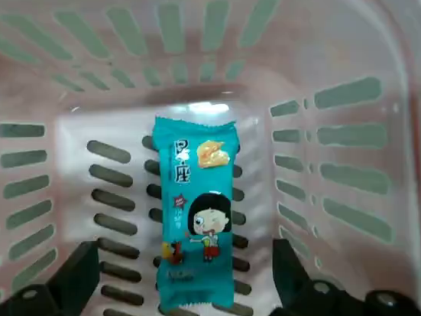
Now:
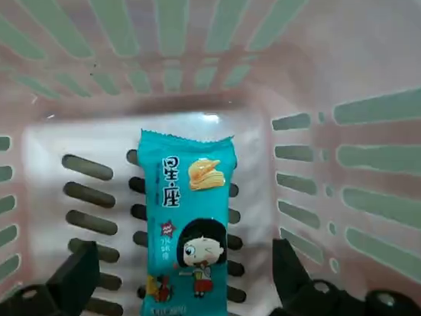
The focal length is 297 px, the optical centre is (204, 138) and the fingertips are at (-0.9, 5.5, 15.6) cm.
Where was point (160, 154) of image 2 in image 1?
[172, 138]
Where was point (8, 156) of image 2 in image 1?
[43, 141]
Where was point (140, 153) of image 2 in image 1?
[154, 137]
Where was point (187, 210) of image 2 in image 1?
[196, 185]
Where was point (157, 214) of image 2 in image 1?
[170, 189]
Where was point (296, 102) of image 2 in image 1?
[285, 91]
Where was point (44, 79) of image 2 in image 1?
[72, 76]
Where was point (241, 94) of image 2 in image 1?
[240, 84]
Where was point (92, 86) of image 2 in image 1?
[112, 81]
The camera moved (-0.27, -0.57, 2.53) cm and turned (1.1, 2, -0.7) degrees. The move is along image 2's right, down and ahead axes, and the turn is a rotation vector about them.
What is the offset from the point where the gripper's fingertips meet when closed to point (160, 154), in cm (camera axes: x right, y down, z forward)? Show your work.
Same point in image 1: (172, 138)
Lens distortion: small
Corrected for the turn = (172, 138) rotated by (-1.1, -2, 0.7) degrees = (161, 143)
Disparity in y = 143 - 154 = -11 px
Pixels from centre = 143 - 138 = 5 px
Depth = (focal length * move down - pixels from centre * move ahead) / disparity = (297 * (-0.57) - 5 * 2.53) / (-11) = (-169.29 - 12.65) / (-11) = -181.94 / (-11) = 16.5 cm
Right of the camera = (x - centre x) * depth / focal length = (160 - 204) * 16.5 / 297 = -2.4 cm
Down from the camera = (y - centre y) * depth / focal length = (154 - 138) * 16.5 / 297 = 0.9 cm
From the fingertips = (right, down, depth) - fingertips = (-2.4, 0.9, 16.5) - (-0.9, 5.5, 15.6) = (-1.5, -4.6, 0.9) cm
Between the fingers? no
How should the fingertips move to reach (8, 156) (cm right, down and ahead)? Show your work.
Same point in image 1: (43, 141)
Lens distortion: small
Corrected for the turn = (43, 141) rotated by (-1.1, -2, 0.7) degrees = (29, 145)
Disparity in x = 29 - 8 = 21 px
Pixels from centre = 29 - 204 = -175 px
Depth = (focal length * move right - pixels from centre * move ahead) / disparity = (297 * (-0.27) - (-175) * 2.53) / 21 = (-80.19 - (-442.75)) / 21 = 362.56 / 21 = 17.3 cm
Right of the camera = (x - centre x) * depth / focal length = (8 - 204) * 17.3 / 297 = -11.4 cm
Down from the camera = (y - centre y) * depth / focal length = (156 - 138) * 17.3 / 297 = 1.0 cm
From the fingertips = (right, down, depth) - fingertips = (-11.4, 1.0, 17.3) - (-0.9, 5.5, 15.6) = (-10.5, -4.5, 1.7) cm
Between the fingers? no
